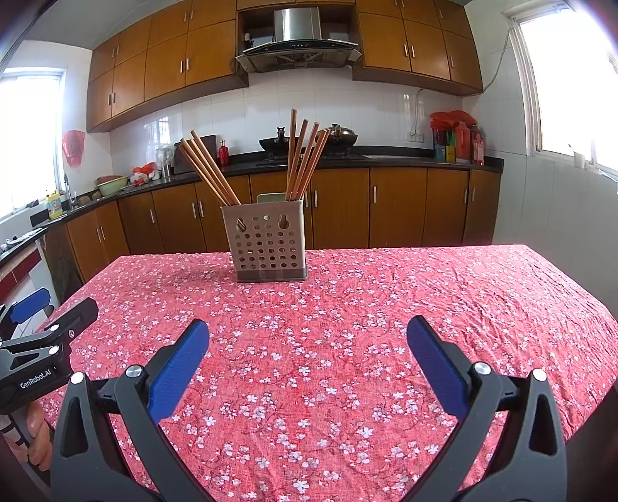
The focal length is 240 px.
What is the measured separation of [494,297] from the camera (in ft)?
1.020

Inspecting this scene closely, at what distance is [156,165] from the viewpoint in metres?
1.773

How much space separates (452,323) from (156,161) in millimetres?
2398

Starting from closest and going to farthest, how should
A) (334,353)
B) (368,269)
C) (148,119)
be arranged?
(334,353) → (368,269) → (148,119)

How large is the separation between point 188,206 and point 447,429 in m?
1.668

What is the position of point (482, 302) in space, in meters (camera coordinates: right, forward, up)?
(0.281, 0.304, -0.084)

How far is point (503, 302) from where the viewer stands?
0.962 feet

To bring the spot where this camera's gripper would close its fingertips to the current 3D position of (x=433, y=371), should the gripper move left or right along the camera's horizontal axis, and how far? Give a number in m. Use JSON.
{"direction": "right", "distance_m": 0.050}

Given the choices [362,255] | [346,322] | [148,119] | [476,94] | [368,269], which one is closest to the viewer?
[346,322]

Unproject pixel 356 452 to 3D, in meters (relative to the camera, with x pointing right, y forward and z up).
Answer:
(0.041, 0.145, -0.170)

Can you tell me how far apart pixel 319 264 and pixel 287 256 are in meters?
0.090

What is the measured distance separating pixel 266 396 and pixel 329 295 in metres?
0.195

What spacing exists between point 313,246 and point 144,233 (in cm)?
129.8

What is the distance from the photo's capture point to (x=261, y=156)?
1.843m

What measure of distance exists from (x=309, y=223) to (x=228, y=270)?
110.1cm

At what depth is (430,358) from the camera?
3.27 inches

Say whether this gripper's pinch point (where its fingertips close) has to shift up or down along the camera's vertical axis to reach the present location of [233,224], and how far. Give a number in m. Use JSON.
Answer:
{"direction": "up", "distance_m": 0.079}

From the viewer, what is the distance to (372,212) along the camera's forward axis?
1.504 m

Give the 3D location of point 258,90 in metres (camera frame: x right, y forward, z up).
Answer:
(-0.419, 1.628, 1.334)

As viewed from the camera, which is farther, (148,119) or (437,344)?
(148,119)

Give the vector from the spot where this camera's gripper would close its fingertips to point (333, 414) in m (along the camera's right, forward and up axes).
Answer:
(0.022, 0.055, -0.116)

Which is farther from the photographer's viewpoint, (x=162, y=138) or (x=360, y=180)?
(x=162, y=138)

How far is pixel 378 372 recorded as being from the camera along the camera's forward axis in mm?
225

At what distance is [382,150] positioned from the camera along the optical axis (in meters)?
1.841

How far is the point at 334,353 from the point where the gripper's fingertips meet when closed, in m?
0.156

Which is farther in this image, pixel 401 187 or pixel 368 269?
pixel 401 187

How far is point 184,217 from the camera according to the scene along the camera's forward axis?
1.477 meters
